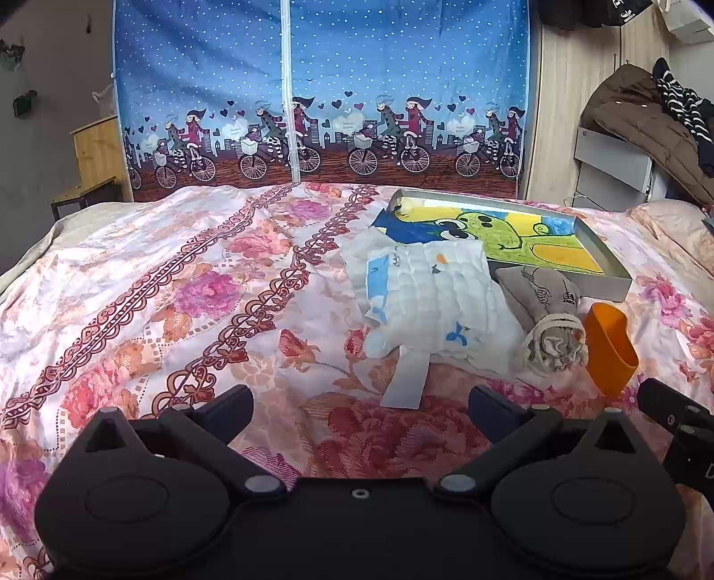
Please estimate how far the white cloth seen at (428,294) lies from the tray seen at (602,254). Report lengths in meters. No need to be exact. Use a full sentence.
The 3D distance between the white cloth seen at (428,294) and the tray seen at (602,254) comes to 0.35 m.
Please estimate how far the point at (325,76) lies from the point at (191,281). Report lengths in meters. No need to be exact. Use a full sentence.
The 3D distance between the point at (325,76) and the point at (191,281) comes to 0.83 m.
Please estimate how far the point at (392,267) lies from the point at (121,399). Report lengths in meters. No need to be exact. Use a full sentence.
The 3D distance between the point at (392,267) and the point at (121,399) comes to 0.27 m.
Please estimate how far the point at (433,546) lies from the point at (408,160). Report lengths in meters. No need to be exact. Use a full sentence.
The 3D distance between the point at (433,546) and the point at (408,160) comes to 1.13 m.
Depth estimate for the tray seen at (602,254), please. Report lengths in meters. No need to be exact. Use a full sentence.
Relative to the camera, the tray seen at (602,254) sits at a depth of 0.42 m.
Report the depth value at the point at (392,267). Report lengths in meters. No need to be exact. Use a full sentence.
The z-distance from the camera to the point at (392,267) is 0.31 m.
depth of the white cloth seen at (428,294)
Report lengths in meters. No need to be exact. Use a full sentence.
The white cloth seen at (428,294) appears at a camera distance of 0.28 m.
